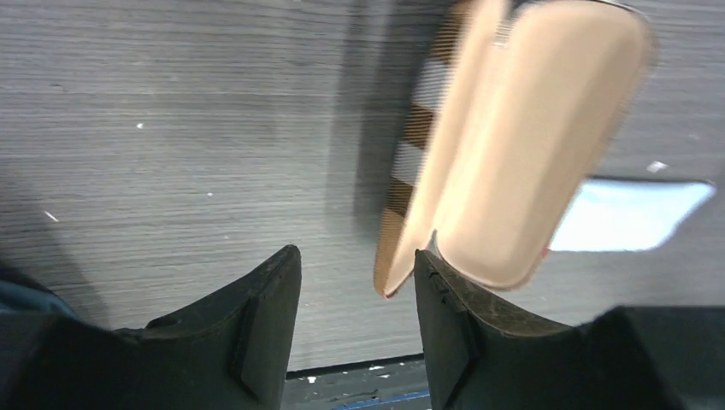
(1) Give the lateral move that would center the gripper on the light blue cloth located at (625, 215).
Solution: right: 200mm
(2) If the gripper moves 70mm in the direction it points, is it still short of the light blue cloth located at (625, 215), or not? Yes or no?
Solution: yes
